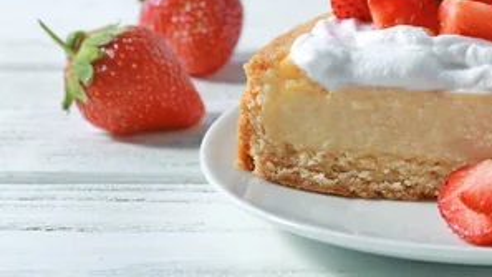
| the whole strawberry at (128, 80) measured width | 2.7 cm |
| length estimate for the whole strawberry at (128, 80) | 4.8 cm |
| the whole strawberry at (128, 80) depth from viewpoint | 58.1 cm |
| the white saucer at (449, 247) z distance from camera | 49.3 cm |
